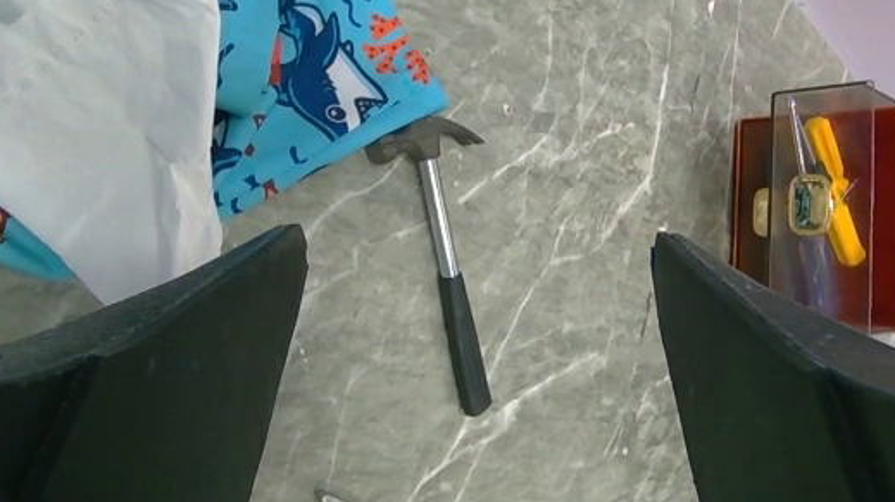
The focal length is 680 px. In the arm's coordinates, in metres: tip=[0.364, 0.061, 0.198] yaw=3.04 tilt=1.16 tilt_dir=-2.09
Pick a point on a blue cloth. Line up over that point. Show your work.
Blue cloth: pixel (325, 75)
Going straight down, the gripper lands at: (198, 239)
Gap right in the picture ≈ 0.051 m
Gap up in the picture ≈ 0.079 m
Picture right, in the arm's axes = (cos(yaw), sin(yaw)) = (cos(3.04), sin(3.04)) = (-0.995, 0.101)
Picture up, in the arm's axes = (-sin(yaw), cos(yaw)) = (-0.101, -0.995)
Move = gap right × picture right + gap up × picture up = 0.051 × (-0.995, 0.101) + 0.079 × (-0.101, -0.995) = (-0.059, -0.073) m
New position = tip + move = (0.364, 0.061) + (-0.059, -0.073) = (0.305, -0.012) m
Distance to move = √((-0.059)² + (-0.073)²) = 0.094 m
Lined up to begin with (within 0.02 m)? 0.094 ≥ 0.02, so no
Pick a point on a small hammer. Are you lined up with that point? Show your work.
Small hammer: pixel (416, 142)
Going straight down, the gripper lands at: (198, 239)
Gap right in the picture ≈ 0.098 m
Gap up in the picture ≈ 0.050 m
Picture right, in the arm's axes = (cos(yaw), sin(yaw)) = (cos(3.04), sin(3.04)) = (-0.995, 0.101)
Picture up, in the arm's axes = (-sin(yaw), cos(yaw)) = (-0.101, -0.995)
Move = gap right × picture right + gap up × picture up = 0.098 × (-0.995, 0.101) + 0.050 × (-0.101, -0.995) = (-0.103, -0.040) m
New position = tip + move = (0.364, 0.061) + (-0.103, -0.040) = (0.261, 0.021) m
Distance to move = √((-0.103)² + (-0.040)²) = 0.110 m
Lined up (within 0.02 m)? 0.110 ≥ 0.02, so no
